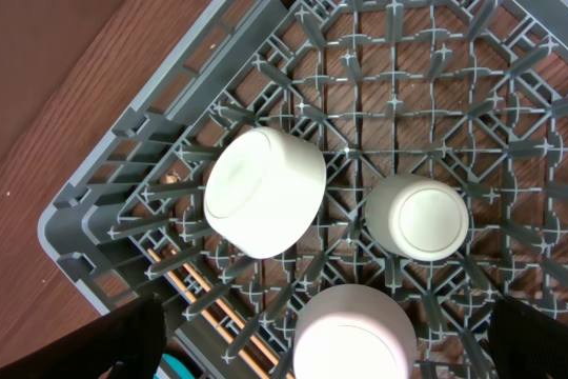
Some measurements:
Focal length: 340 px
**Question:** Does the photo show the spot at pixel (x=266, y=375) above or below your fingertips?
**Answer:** Below

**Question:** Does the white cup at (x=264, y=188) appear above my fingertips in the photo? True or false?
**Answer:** True

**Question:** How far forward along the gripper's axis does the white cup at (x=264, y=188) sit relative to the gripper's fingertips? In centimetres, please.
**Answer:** 16.6

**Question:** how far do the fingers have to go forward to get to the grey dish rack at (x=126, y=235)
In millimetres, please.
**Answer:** 242

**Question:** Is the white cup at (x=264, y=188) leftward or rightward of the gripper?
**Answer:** left

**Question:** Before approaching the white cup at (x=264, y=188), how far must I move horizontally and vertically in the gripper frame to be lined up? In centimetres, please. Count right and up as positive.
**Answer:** -4.8, -3.8

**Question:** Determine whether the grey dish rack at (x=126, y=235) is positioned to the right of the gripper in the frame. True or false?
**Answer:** False

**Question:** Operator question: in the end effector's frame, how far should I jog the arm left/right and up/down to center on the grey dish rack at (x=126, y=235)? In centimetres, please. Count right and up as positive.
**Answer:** -21.9, -12.9

